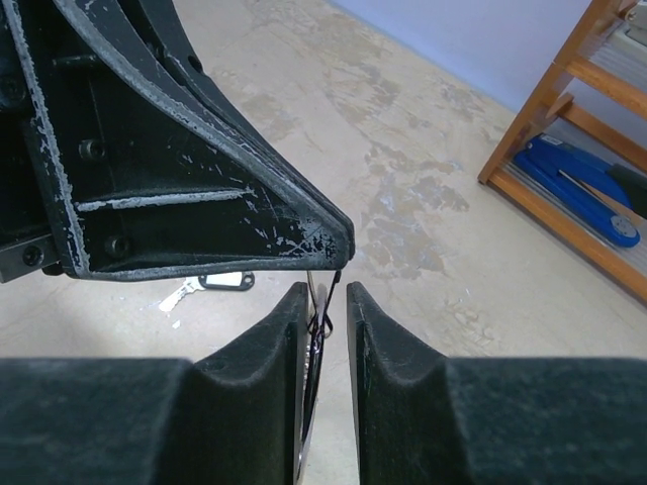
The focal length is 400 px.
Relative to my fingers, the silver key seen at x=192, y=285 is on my left.
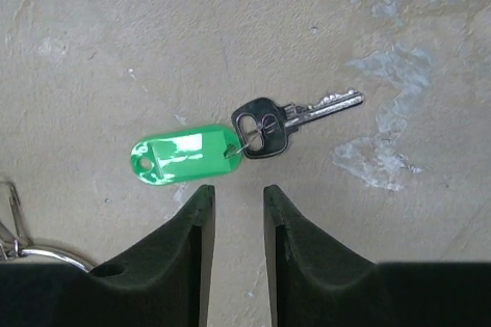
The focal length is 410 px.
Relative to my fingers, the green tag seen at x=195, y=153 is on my left.
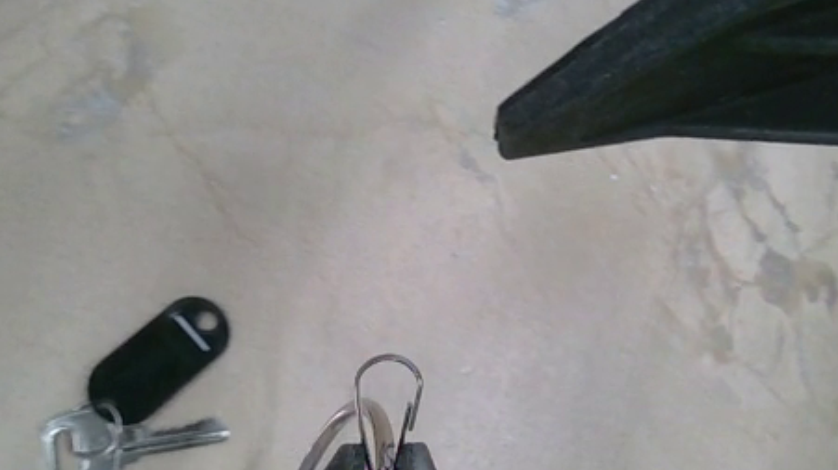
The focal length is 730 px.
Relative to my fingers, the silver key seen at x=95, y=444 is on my left.
